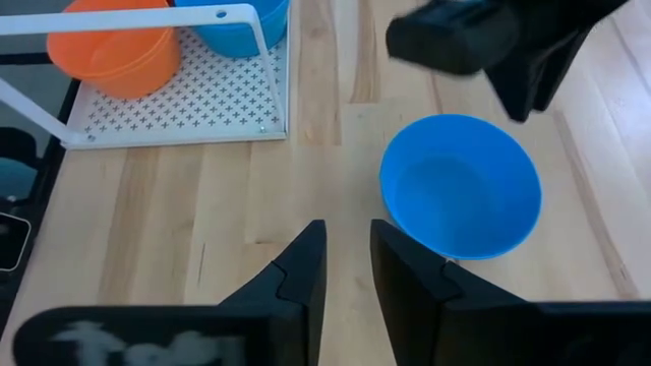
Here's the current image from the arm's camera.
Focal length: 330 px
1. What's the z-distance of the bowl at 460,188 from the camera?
About 29.4 cm.
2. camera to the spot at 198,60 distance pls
About 36.5 cm.
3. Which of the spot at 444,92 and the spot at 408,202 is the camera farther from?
The spot at 444,92.
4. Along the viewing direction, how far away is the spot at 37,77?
About 36.3 cm.
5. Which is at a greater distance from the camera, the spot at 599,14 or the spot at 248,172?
The spot at 248,172.
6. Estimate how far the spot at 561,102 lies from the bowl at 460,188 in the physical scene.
About 15.0 cm.
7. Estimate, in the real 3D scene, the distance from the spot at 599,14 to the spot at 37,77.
About 50.3 cm.
